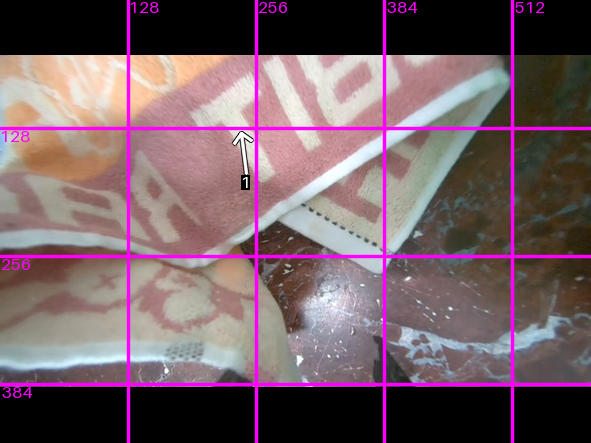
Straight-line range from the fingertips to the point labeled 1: 10.2cm.
